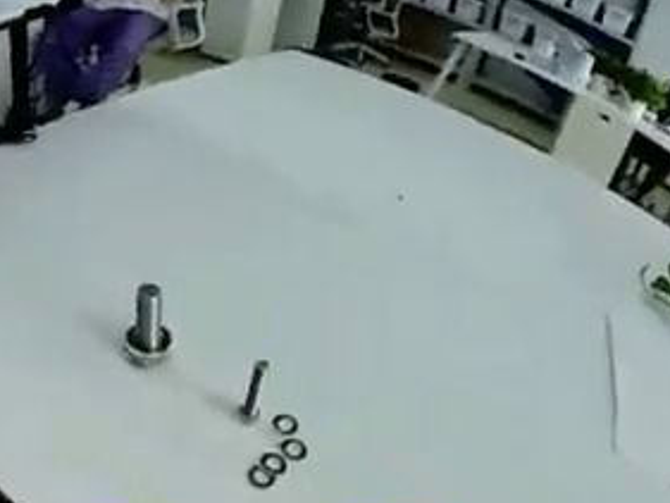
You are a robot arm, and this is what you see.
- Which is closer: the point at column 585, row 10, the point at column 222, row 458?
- From the camera's viewpoint, the closer of the point at column 585, row 10 and the point at column 222, row 458 is the point at column 222, row 458.
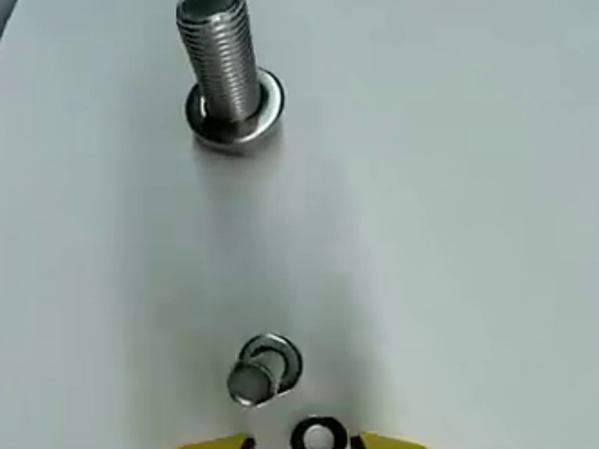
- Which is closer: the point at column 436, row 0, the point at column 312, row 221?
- From the camera's viewpoint, the closer of the point at column 436, row 0 and the point at column 312, row 221 is the point at column 312, row 221.
